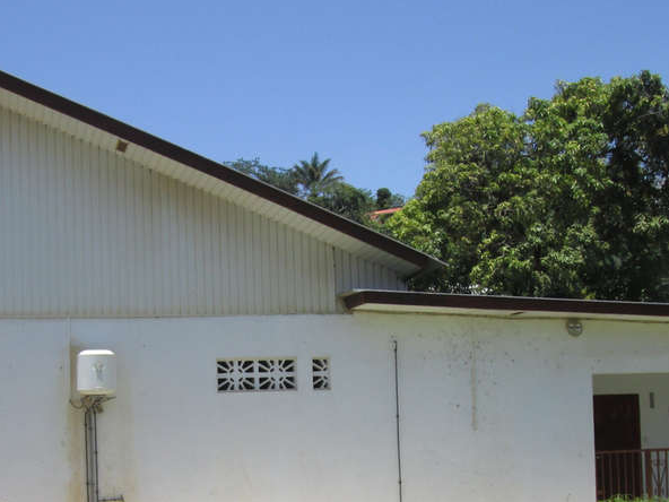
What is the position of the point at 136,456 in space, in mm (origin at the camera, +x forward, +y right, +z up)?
(11578, -2189, -2265)

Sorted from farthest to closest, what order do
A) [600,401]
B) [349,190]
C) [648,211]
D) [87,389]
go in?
[349,190] > [648,211] > [600,401] > [87,389]

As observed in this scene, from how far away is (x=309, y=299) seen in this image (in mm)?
12495

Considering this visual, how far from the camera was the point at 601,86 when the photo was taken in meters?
23.1

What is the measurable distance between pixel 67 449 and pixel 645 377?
948 cm

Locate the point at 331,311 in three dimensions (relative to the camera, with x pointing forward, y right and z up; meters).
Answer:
(12.51, -0.04, -0.71)

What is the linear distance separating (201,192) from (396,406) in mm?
3352

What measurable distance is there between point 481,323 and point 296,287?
230 centimetres

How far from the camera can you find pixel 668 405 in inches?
671

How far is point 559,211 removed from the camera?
2229 centimetres

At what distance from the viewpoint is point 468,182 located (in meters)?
23.4

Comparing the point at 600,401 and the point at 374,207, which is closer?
the point at 600,401

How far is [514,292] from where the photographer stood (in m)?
21.8

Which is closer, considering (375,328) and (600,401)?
(375,328)

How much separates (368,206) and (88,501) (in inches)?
1979

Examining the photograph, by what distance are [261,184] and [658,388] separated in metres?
8.39

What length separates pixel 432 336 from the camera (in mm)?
12745

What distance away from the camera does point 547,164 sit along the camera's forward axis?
2268cm

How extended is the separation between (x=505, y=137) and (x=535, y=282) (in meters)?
3.58

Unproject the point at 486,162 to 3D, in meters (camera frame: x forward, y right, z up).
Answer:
(23.67, 3.28, 1.91)

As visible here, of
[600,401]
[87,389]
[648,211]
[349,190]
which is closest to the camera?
[87,389]

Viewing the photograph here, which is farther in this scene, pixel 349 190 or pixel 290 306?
pixel 349 190

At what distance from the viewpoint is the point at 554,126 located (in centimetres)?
2304
